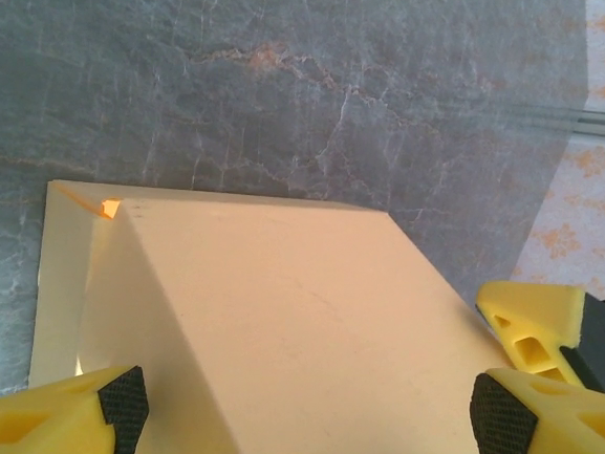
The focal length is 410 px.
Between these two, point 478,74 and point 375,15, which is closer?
point 375,15

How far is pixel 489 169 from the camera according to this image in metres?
0.416

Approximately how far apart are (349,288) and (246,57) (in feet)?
0.348

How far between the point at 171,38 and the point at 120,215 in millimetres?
78

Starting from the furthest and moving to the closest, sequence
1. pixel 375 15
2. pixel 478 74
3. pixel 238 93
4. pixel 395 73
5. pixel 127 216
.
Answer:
1. pixel 478 74
2. pixel 395 73
3. pixel 375 15
4. pixel 238 93
5. pixel 127 216

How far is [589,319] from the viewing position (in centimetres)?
15.8

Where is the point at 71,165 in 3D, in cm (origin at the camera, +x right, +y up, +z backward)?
(-7.7, 2.1, -13.8)

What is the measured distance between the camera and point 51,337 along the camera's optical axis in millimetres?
134

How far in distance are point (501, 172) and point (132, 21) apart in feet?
1.344

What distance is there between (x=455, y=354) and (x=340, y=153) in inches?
5.07

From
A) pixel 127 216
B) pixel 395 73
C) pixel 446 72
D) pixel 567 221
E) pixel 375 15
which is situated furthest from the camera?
pixel 567 221

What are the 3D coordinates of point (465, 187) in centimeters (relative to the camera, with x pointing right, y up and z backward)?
(15.2, 3.7, -38.5)

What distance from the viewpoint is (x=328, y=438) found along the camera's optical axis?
3.66 inches

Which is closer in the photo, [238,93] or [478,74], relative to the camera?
[238,93]

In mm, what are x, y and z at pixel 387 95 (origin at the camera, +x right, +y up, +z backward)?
(52, 81, -255)

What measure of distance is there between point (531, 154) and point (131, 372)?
0.540 metres

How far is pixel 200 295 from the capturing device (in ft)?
0.333

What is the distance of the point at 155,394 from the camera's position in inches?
3.78

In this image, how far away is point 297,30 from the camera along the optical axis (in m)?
0.190

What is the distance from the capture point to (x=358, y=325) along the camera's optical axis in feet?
0.439

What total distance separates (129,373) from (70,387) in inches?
0.44

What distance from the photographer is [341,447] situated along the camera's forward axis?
93mm
